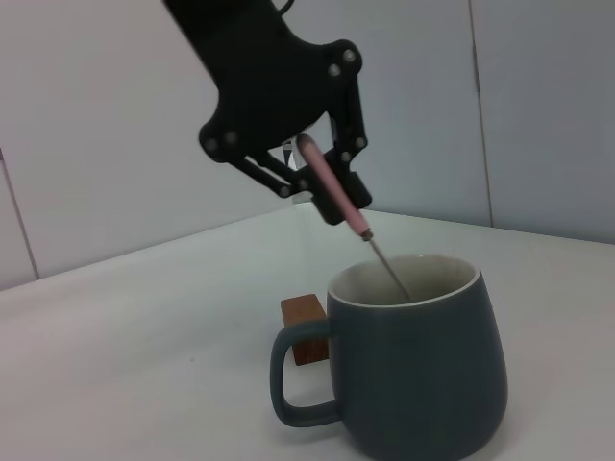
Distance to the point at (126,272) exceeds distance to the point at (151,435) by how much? Compared with the point at (151,435), the point at (126,272) is farther from the lens by 39.8 cm.
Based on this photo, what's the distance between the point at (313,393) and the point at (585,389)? The real-world distance between the point at (313,393) and the point at (585,389) is approximately 16.4 cm.
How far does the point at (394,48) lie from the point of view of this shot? The point at (394,48) lies at roughly 74.2 cm from the camera.
